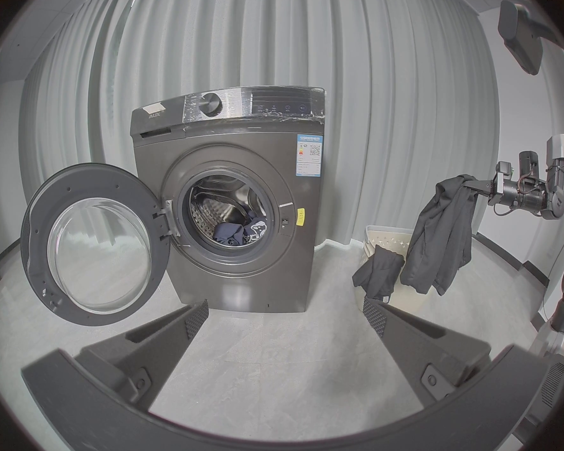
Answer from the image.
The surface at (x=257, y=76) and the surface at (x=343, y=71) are 21.5 inches apart.
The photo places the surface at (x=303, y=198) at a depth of 18.6 inches.
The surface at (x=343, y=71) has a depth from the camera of 29.7 inches.
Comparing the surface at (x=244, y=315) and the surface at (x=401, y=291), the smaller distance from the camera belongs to the surface at (x=401, y=291).
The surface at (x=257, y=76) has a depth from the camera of 28.0 inches.
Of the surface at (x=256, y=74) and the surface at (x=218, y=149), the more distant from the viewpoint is the surface at (x=256, y=74).
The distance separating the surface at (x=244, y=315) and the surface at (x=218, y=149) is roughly 27.3 inches.
